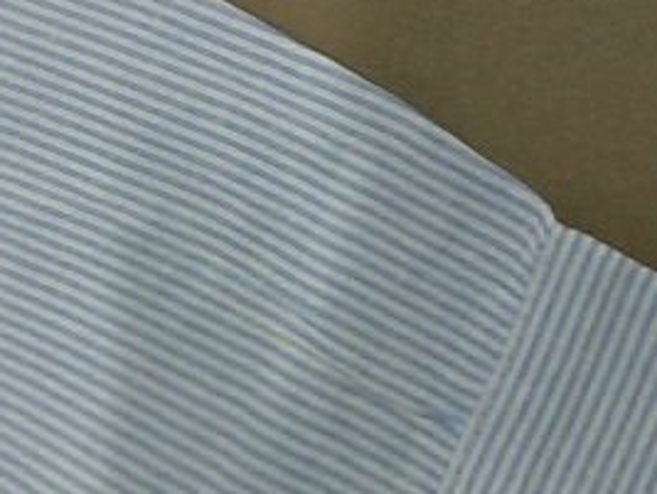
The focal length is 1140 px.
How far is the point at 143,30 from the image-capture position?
0.658 feet

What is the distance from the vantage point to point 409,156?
186 millimetres

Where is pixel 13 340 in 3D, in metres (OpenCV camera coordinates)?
(-0.054, 0.016, 0.203)

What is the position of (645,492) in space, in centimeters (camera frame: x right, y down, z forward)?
(4.9, 3.8, 17.4)

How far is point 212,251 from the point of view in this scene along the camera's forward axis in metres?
0.195

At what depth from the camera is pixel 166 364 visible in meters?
0.195

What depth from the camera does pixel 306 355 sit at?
187 millimetres

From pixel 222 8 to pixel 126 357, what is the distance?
62mm

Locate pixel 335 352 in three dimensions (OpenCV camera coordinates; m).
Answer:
(0.001, 0.017, 0.186)

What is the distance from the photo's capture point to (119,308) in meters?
0.198

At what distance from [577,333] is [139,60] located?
8.8 centimetres

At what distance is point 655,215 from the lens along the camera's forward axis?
0.176m

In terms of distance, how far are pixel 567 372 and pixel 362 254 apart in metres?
0.038

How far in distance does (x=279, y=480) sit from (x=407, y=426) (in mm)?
22

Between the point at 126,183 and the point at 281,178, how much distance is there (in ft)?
0.092

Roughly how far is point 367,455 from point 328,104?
0.192 ft

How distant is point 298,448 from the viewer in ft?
0.611

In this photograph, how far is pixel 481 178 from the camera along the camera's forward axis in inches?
7.22
